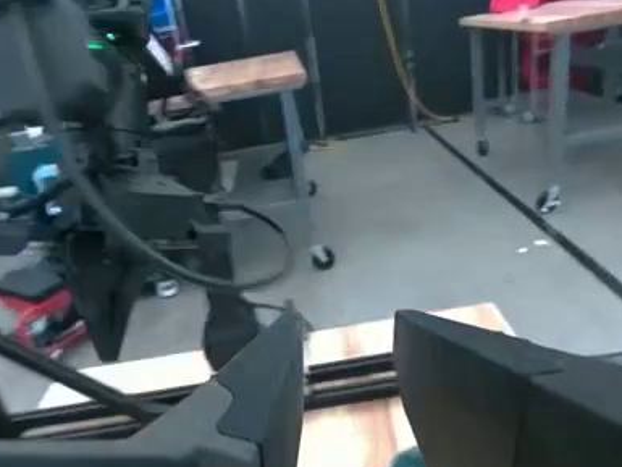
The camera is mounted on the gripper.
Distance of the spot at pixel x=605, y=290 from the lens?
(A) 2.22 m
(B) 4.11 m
A
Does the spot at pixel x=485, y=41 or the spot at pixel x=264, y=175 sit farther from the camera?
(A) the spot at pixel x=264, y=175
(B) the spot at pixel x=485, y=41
B
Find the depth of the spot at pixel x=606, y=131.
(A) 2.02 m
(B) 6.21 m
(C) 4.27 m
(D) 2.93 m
D
